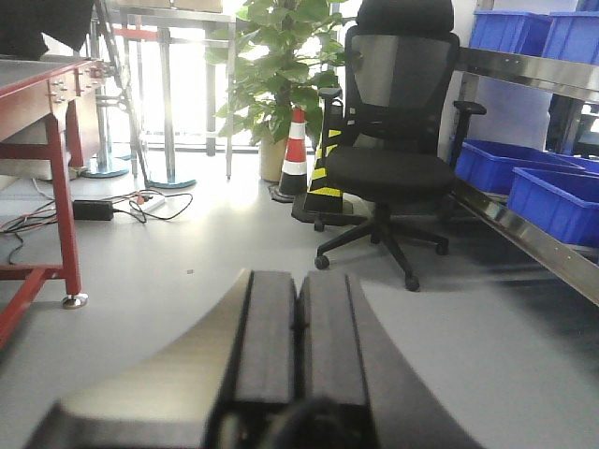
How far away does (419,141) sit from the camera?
6.665ft

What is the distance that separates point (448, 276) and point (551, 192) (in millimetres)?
544

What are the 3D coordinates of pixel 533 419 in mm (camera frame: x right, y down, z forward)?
(641, 574, 1224)

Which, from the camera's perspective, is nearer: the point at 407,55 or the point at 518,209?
the point at 518,209

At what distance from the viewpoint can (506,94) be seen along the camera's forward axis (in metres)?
2.277

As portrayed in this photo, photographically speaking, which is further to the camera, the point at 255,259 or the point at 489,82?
the point at 489,82

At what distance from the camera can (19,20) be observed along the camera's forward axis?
149.2 cm

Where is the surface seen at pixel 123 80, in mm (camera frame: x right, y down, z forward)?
(-695, -507, 1942)

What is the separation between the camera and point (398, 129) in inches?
79.60

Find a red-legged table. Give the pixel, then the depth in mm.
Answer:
[47,123], 1348 mm

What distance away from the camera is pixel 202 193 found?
2570 mm

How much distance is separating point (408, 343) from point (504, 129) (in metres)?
1.375

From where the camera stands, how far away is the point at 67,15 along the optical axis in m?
1.583

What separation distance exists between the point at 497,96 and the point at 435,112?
50.8cm

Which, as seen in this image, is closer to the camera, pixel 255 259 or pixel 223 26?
pixel 255 259

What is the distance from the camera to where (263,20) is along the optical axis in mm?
2284

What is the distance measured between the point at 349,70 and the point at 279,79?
51.0cm

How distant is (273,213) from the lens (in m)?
2.365
